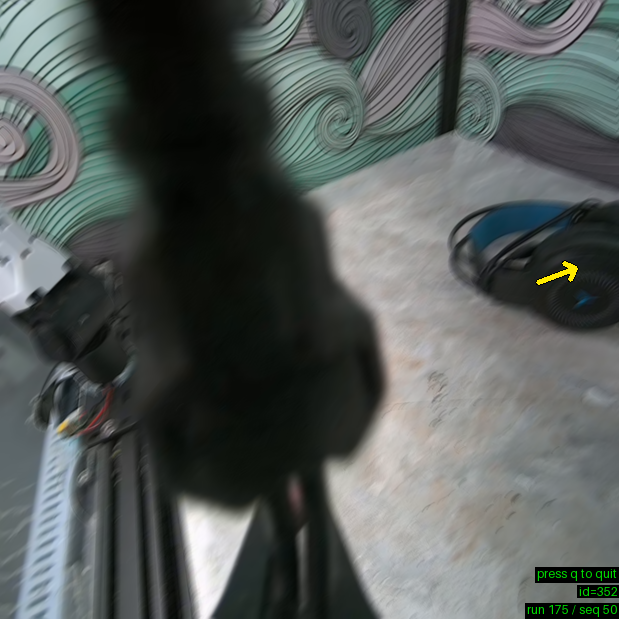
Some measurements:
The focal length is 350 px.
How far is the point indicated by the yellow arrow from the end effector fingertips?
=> 37.0 centimetres
